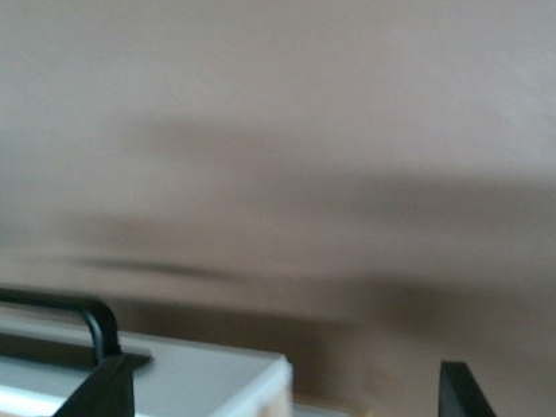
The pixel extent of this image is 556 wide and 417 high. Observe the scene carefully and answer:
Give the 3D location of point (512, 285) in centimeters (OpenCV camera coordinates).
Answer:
(14.8, 4.9, 31.9)

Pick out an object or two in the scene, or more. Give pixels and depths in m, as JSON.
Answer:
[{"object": "handle", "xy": [15, 296], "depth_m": 0.302}]

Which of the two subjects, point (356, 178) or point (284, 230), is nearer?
point (356, 178)

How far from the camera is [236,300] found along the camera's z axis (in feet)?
1.36

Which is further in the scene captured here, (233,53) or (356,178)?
(233,53)

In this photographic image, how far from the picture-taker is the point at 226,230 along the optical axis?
0.41 meters

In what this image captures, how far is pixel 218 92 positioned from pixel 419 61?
15.4cm

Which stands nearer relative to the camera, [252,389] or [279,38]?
[252,389]

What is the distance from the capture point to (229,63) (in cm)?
39.2

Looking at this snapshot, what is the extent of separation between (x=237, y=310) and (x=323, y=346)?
0.247 ft

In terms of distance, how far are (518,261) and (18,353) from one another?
29.5cm

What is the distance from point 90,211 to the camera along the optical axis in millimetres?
470

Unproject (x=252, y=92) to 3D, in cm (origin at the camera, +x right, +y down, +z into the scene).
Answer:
(-1.9, -8.7, 38.7)

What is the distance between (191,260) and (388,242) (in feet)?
0.54

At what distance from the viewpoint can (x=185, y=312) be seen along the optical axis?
0.44 m

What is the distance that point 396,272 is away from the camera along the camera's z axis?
0.35 metres

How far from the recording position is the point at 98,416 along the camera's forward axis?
13.5cm

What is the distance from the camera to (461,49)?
0.32 meters
